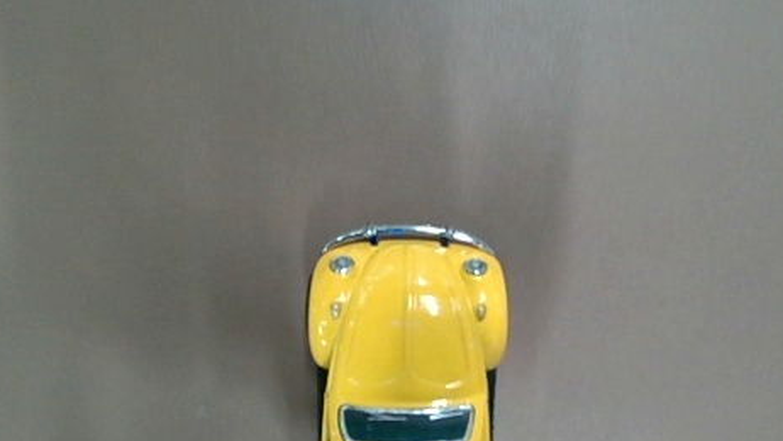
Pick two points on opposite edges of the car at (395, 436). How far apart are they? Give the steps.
Real size ≈ 3.8 cm
Opposite edges: (321, 436), (490, 436)
Size in the image = 490 - 321 = 169 px
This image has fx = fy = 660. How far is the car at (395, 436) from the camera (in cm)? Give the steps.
Distance = focal length · real size / size in the image = 660 · 3.8 / 169 = 14.8 cm
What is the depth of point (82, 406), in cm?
17.1
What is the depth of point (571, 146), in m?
0.169
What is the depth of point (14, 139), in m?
0.159
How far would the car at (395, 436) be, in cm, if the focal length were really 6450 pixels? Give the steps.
Distance = focal length · real size / size in the image = 6450 · 3.8 / 169 = 145.0 cm
